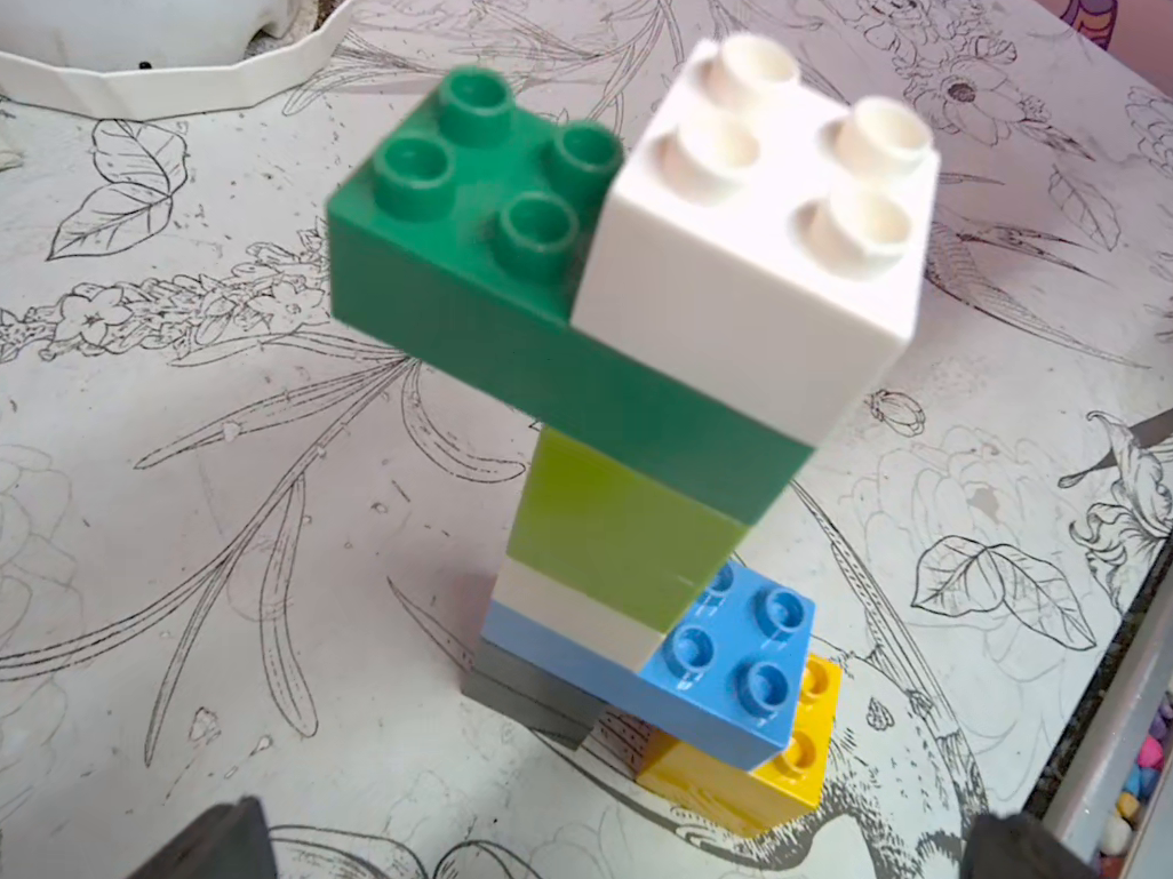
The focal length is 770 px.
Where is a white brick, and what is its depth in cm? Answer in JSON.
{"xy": [749, 255], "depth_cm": 7.4}
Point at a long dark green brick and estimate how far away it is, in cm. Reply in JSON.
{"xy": [467, 244], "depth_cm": 8.9}
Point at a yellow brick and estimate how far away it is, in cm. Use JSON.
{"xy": [752, 788], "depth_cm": 16.9}
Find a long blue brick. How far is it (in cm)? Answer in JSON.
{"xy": [726, 661], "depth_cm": 15.5}
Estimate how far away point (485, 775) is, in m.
0.186
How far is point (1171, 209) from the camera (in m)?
0.434
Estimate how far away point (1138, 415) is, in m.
0.327
